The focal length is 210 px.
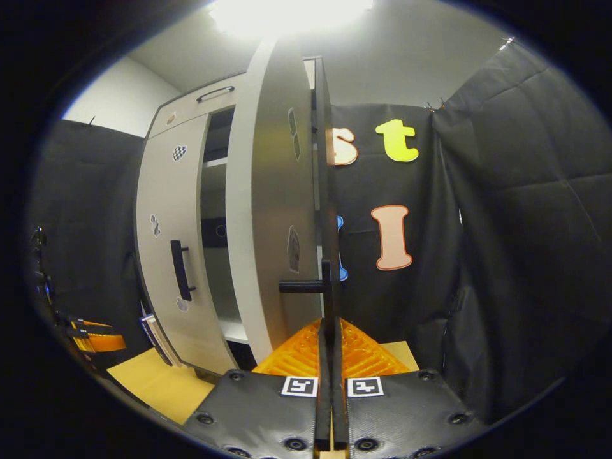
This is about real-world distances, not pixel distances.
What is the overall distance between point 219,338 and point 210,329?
0.106 feet

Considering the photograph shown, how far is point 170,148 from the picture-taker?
1.357 feet

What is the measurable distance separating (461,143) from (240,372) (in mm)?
1022

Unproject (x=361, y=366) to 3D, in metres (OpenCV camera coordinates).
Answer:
(0.024, 0.075, 0.075)

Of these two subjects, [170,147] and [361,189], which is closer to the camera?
[170,147]

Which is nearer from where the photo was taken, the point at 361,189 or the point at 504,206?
the point at 504,206

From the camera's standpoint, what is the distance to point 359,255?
845 millimetres

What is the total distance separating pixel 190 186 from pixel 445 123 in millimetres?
1125

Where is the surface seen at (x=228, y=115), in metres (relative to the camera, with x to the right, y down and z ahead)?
(-0.207, -0.325, 0.419)

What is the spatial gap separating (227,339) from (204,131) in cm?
56.7

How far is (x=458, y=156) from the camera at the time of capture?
0.677m

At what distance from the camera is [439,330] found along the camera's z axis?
723 millimetres

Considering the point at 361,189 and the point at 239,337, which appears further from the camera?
the point at 361,189

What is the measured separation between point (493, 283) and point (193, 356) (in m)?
1.088

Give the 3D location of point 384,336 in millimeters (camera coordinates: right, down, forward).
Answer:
(375, 605, 831)

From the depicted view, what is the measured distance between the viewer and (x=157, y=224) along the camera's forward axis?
0.413 m

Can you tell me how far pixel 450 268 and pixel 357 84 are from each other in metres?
1.285

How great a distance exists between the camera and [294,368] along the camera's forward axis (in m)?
0.078

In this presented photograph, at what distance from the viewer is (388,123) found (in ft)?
2.866

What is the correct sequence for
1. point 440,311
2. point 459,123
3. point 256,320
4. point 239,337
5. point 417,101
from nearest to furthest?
point 256,320
point 239,337
point 459,123
point 440,311
point 417,101

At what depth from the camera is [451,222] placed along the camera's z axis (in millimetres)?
774

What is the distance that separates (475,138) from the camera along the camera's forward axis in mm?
518

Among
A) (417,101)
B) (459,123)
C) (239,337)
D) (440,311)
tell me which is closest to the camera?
(239,337)
